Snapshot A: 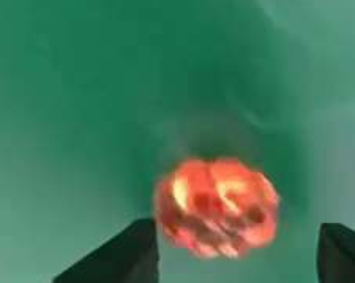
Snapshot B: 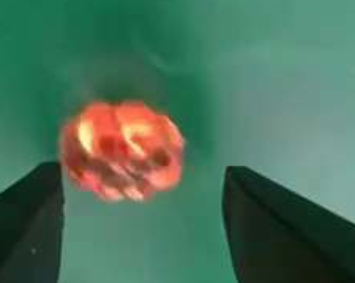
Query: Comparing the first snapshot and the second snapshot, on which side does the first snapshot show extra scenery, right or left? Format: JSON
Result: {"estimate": "left"}
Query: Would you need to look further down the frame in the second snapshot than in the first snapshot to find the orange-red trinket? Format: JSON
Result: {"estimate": "no"}
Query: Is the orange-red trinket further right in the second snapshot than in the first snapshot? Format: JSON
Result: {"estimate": "no"}
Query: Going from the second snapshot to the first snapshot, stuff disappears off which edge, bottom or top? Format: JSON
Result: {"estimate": "bottom"}
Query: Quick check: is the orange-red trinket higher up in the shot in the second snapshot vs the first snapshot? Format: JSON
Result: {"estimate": "yes"}
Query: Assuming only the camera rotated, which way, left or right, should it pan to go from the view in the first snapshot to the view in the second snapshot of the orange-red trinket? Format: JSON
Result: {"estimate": "right"}
